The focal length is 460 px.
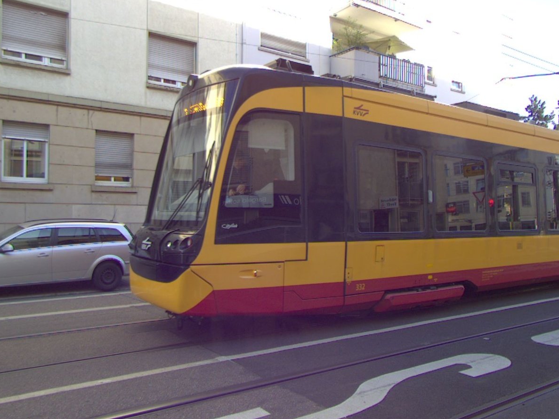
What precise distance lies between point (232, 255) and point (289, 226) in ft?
2.79

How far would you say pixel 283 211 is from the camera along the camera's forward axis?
5.83 m

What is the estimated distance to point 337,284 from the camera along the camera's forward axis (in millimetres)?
6170

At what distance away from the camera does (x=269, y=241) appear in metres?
5.68

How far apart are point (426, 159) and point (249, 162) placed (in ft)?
10.6

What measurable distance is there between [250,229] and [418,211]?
401 cm

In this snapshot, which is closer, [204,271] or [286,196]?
[204,271]

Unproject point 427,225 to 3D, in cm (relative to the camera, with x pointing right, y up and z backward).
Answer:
(234, -25, -751)

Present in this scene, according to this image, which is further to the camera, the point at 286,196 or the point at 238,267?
the point at 286,196

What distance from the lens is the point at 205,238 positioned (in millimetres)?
5395

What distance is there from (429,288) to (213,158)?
13.0ft

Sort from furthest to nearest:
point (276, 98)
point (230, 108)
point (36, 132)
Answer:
1. point (36, 132)
2. point (230, 108)
3. point (276, 98)

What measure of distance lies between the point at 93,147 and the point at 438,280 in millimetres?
10721

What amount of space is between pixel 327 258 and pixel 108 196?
32.3 feet

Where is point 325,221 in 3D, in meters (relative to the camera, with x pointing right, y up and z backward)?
(0.59, -0.15, -6.13)

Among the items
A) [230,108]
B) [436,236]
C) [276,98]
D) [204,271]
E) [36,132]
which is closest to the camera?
[204,271]

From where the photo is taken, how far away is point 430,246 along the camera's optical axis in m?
7.30

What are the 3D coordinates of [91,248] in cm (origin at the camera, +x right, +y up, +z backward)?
(-409, -82, -990)

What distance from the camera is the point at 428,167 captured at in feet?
24.6

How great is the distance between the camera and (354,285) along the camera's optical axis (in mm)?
6275

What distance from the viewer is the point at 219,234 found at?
5.45 metres

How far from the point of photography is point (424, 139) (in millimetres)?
7369

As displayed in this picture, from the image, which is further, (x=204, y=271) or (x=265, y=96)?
(x=265, y=96)
